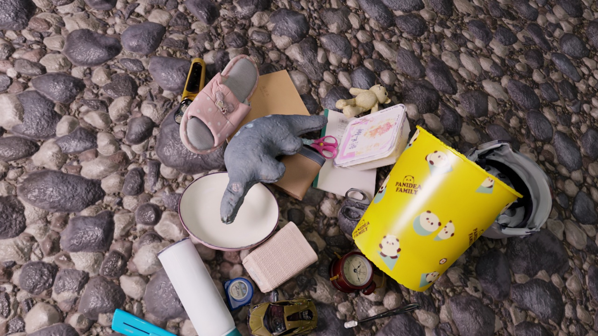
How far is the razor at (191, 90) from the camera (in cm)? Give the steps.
Opposite edges: (200, 58), (178, 123)
True size across the view ≈ 14.7 cm
Size in the image = sqrt((200 - 178)^2 + (123 - 58)^2) = 69 px
Focal length ≈ 430 px
Depth = focal length * true size / size in the image = 430 * 14.7 / 69 = 91.6 cm
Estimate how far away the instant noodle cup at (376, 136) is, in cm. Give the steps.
Opposite edges: (342, 136), (408, 136)
True size across the view ≈ 14.5 cm
Size in the image = 408 - 342 = 66 px
Depth = focal length * true size / size in the image = 430 * 14.5 / 66 = 94.5 cm
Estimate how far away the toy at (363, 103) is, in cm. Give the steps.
Opposite edges: (335, 106), (387, 93)
True size across the view ≈ 13.1 cm
Size in the image = sqrt((387 - 335)^2 + (106 - 93)^2) = 54 px
Depth = focal length * true size / size in the image = 430 * 13.1 / 54 = 104.3 cm
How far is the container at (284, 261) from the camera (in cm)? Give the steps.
Opposite edges: (251, 278), (306, 239)
True size across the view ≈ 13.0 cm
Size in the image = sqrt((306 - 251)^2 + (278 - 239)^2) = 67 px
Depth = focal length * true size / size in the image = 430 * 13.0 / 67 = 83.4 cm
